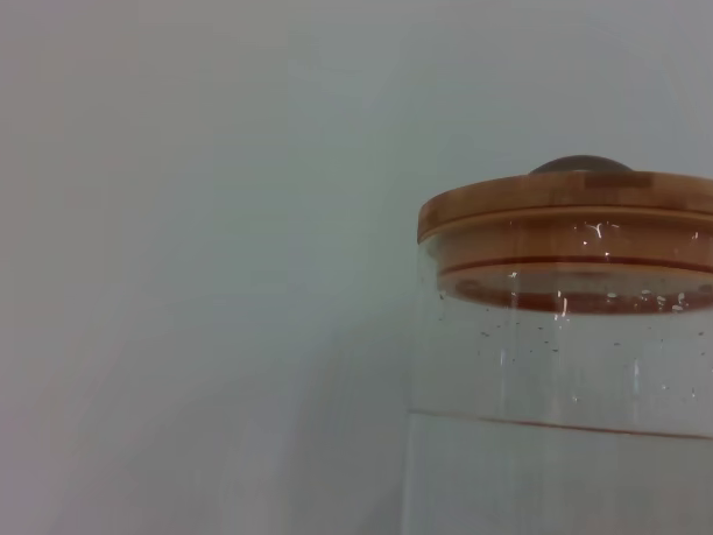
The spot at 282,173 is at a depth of 42.8 cm.
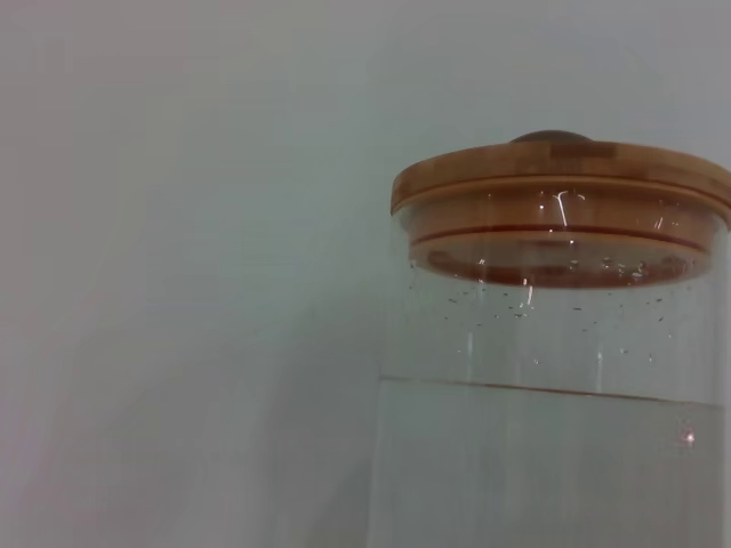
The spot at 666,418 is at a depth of 26.5 cm.
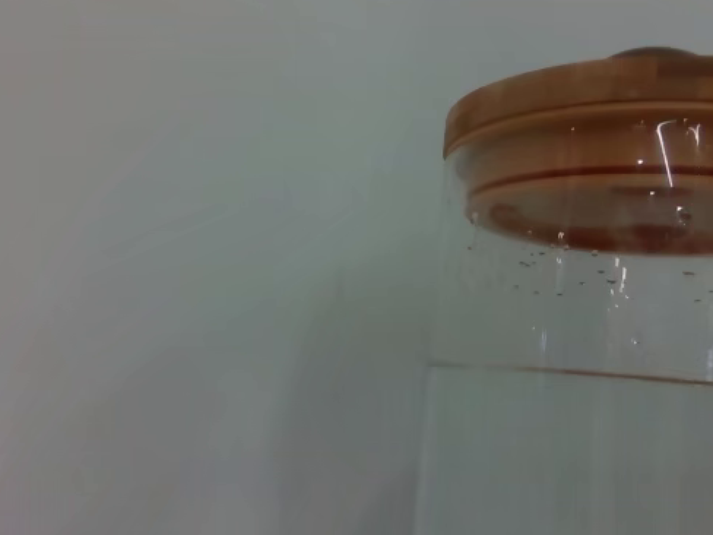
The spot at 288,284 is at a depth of 41.1 cm.
